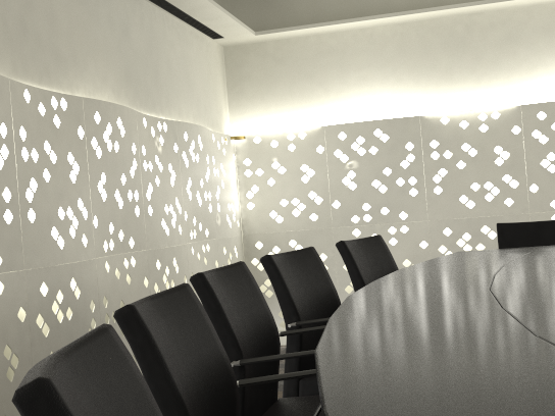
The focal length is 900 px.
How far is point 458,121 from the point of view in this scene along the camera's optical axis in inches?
222

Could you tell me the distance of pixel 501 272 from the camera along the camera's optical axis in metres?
2.67

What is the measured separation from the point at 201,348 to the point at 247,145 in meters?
4.26

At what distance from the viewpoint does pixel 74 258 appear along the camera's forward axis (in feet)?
11.0

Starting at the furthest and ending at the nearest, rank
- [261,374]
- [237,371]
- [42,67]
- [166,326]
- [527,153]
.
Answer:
[527,153]
[42,67]
[261,374]
[237,371]
[166,326]

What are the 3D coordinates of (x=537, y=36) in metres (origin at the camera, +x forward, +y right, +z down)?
(5.66, 1.58, -1.05)

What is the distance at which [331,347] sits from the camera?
1.48 meters

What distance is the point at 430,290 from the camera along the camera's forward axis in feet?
7.60

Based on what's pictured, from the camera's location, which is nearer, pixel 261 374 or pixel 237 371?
pixel 237 371

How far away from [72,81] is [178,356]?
2.33m

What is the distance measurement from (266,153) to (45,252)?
114 inches

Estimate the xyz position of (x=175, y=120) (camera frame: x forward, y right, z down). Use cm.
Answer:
(476, -54, -46)

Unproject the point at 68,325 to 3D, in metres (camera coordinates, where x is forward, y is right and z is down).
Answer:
(3.29, -0.77, 0.44)

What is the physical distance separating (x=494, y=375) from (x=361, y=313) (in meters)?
0.77

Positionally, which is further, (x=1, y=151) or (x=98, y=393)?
(x=1, y=151)

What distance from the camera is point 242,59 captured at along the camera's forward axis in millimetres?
6056

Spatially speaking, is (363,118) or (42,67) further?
(363,118)

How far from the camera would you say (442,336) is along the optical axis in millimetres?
1509

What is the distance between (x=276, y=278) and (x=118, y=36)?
6.28 ft

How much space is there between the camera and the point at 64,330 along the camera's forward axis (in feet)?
10.7

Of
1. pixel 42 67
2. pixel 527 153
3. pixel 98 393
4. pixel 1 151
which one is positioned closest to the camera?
pixel 98 393

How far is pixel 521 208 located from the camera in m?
5.55

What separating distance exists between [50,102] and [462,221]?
3041 mm
